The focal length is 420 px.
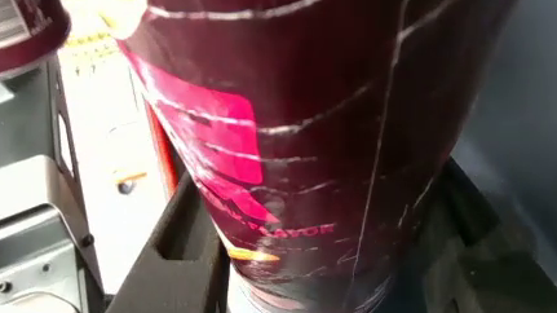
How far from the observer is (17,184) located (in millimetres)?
353

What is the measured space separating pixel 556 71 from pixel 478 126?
0.056 m

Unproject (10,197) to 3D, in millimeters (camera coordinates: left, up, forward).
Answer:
(217, -33, 347)

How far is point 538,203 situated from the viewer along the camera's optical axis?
0.179 meters

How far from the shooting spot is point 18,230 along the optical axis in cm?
34.4

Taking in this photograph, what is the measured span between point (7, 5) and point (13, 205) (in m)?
0.244

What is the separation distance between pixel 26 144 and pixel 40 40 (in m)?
0.250

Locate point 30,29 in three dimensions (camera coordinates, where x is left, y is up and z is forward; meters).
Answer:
(0.094, 0.048, 0.160)

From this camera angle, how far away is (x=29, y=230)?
0.346 metres

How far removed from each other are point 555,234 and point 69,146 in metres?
0.397

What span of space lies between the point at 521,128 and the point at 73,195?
1.135 ft

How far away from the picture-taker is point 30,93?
1.325ft

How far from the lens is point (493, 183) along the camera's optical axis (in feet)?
0.613

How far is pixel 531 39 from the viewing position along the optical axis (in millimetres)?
228

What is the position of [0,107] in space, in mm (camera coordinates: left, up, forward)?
(261, 46, 400)

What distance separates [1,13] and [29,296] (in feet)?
0.856

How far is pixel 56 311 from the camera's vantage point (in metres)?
0.321

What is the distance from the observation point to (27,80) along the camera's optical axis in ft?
1.351
